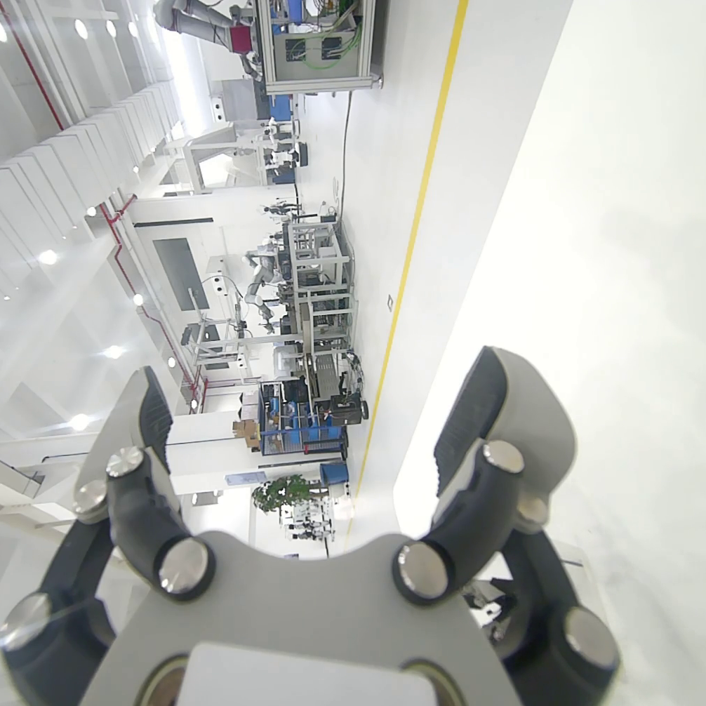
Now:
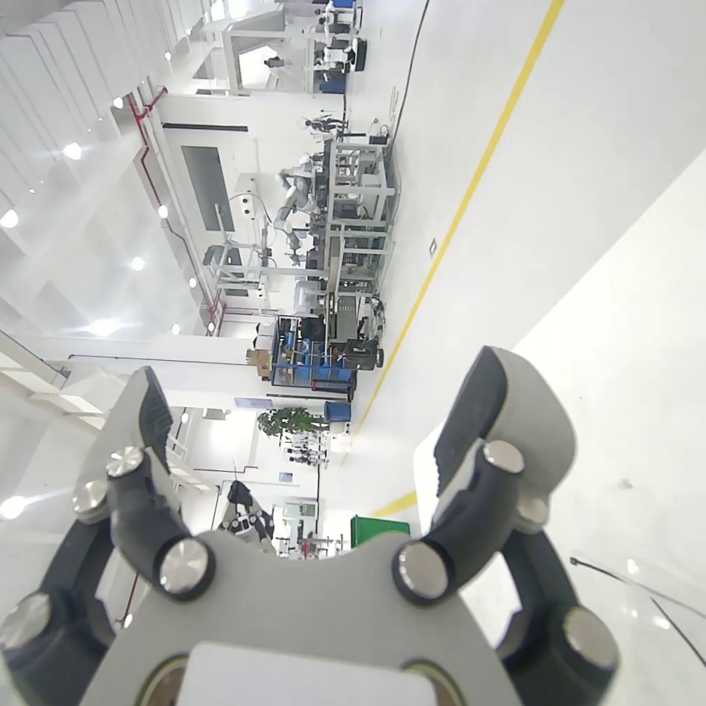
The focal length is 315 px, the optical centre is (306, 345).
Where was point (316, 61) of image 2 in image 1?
[266, 162]
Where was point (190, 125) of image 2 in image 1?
[160, 223]
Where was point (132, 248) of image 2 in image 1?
[109, 338]
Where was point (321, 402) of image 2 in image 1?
[316, 465]
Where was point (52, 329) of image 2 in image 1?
[24, 431]
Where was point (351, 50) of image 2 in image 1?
[294, 151]
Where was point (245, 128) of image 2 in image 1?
[211, 219]
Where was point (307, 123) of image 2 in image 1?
[266, 209]
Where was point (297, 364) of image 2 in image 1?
[285, 429]
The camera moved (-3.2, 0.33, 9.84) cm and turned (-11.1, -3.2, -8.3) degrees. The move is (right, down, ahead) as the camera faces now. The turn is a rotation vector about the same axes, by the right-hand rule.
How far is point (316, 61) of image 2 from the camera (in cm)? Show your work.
Match in image 1: (266, 162)
Lens distortion: small
With the camera's turn undone = (266, 162) rotated by (11.1, 3.2, 8.3) degrees = (315, 66)
Shift in y = 66 - 61 = 5 px, too small to triangulate
Depth ≈ 499.3 cm
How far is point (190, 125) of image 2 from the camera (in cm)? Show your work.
Match in image 1: (160, 223)
Lens distortion: small
With the camera's turn undone = (160, 223) rotated by (11.1, 3.2, 8.3) degrees = (192, 129)
Shift in y = 129 - 125 = 4 px, too small to triangulate
Depth ≈ 536.4 cm
